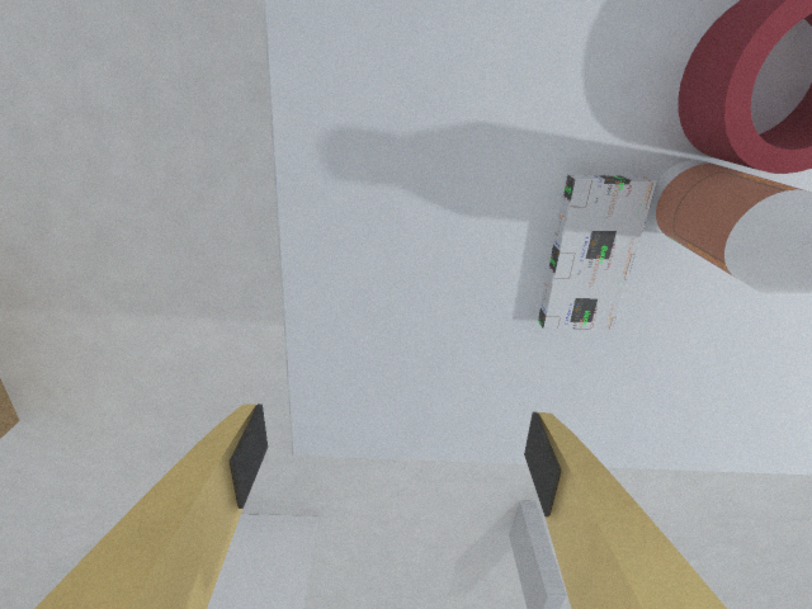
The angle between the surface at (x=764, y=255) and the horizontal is 63°.
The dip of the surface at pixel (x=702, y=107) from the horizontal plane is 90°.
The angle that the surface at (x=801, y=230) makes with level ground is 63°.
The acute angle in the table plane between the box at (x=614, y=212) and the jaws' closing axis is 90°.
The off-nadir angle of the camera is 29°.
